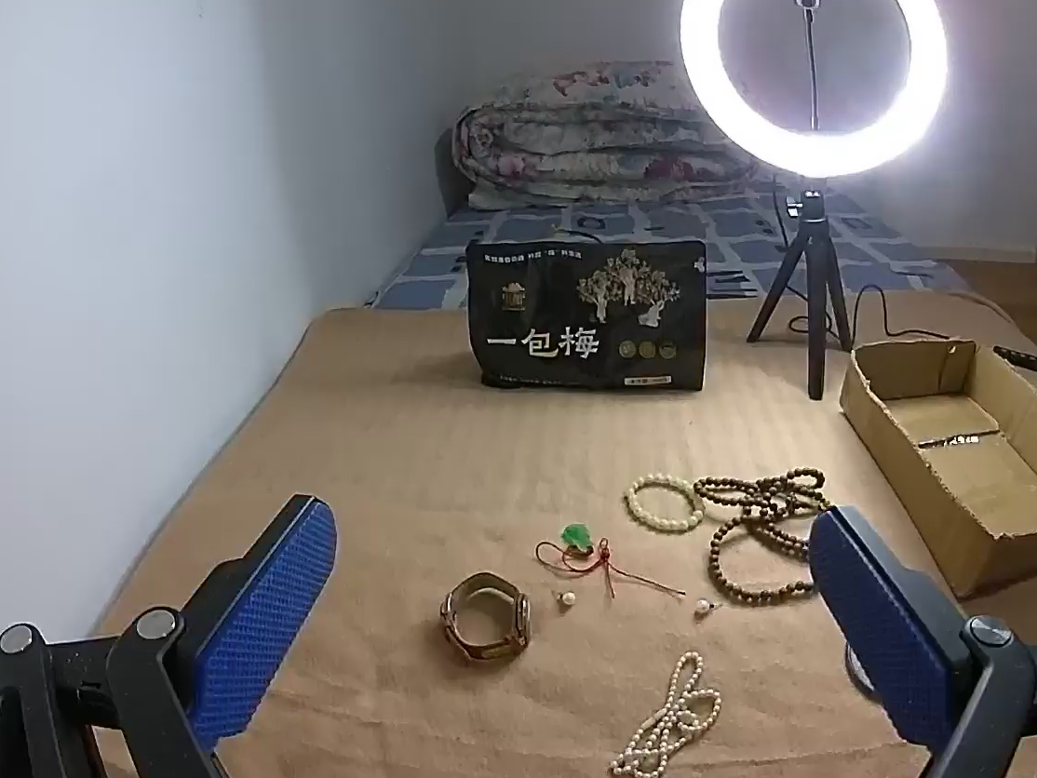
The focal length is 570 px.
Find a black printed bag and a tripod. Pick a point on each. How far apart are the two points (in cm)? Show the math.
Black printed bag: at (572, 315), depth ≈ 55.5 cm
Tripod: at (814, 239), depth ≈ 52.6 cm
Gap across the image ≈ 25.3 cm
Depth gap = 55.5 - 52.6 = 2.9 cm
Distance = √(gap across the image² + depth gap²) = √(25.3² + 2.9²) = 25.5 cm
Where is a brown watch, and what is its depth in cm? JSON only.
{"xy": [483, 583], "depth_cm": 34.4}
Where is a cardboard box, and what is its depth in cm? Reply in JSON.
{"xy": [1006, 491], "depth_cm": 35.9}
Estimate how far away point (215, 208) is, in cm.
50.3
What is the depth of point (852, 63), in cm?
43.9
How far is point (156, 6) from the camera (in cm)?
36.3
